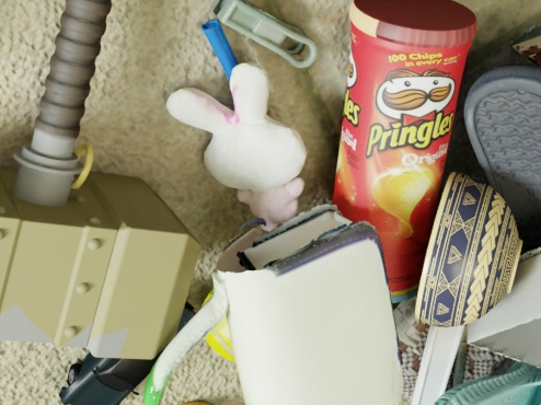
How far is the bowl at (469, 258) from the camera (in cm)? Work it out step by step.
Endpoints: (488, 185), (452, 326)
Real size ≈ 10.6 cm
Size in the image = √((488 - 452)² + (326 - 185)²) = 146 px
Focal length ≈ 1000 px
Depth = focal length · real size / size in the image = 1000 · 10.6 / 146 = 72.6 cm
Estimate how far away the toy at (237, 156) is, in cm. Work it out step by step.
Endpoints: (191, 87), (274, 228)
Real size ≈ 11.2 cm
Size in the image = √((274 - 191)² + (228 - 87)²) = 164 px
Depth = focal length · real size / size in the image = 1000 · 11.2 / 164 = 68.3 cm
